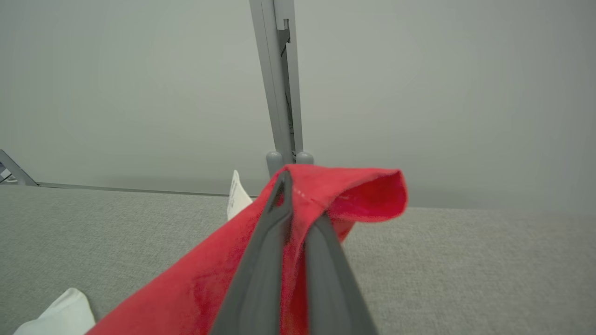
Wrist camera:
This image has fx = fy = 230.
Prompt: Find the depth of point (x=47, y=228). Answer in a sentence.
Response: I'd say 0.249m.

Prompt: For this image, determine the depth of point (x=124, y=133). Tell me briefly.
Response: Looks like 0.561m.

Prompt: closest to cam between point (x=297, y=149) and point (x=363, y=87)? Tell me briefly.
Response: Looks like point (x=363, y=87).

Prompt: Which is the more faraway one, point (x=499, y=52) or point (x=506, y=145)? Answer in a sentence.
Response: The more distant is point (x=506, y=145).

